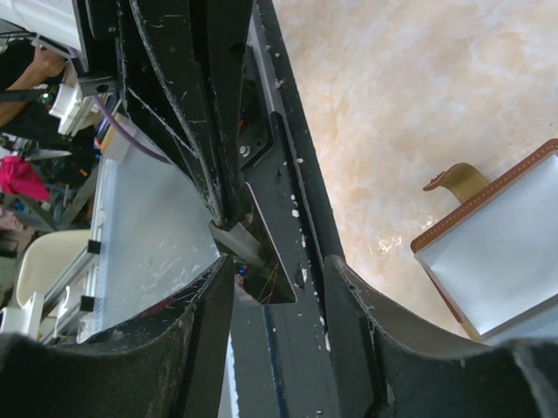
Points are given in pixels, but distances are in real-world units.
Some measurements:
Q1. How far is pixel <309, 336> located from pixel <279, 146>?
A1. It comes to 20.6 centimetres.

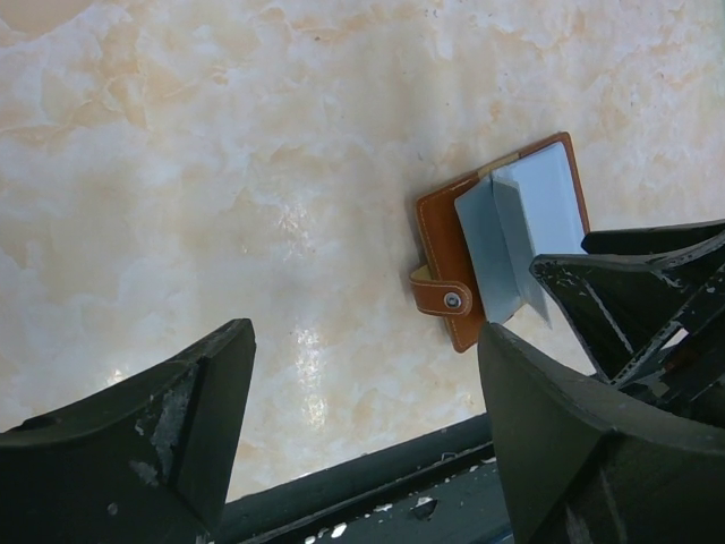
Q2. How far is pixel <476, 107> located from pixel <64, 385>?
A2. It comes to 28.0 centimetres.

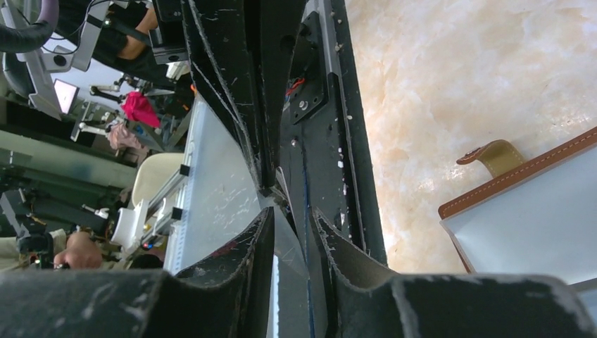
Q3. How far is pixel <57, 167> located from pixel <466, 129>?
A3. It comes to 511.5 centimetres.

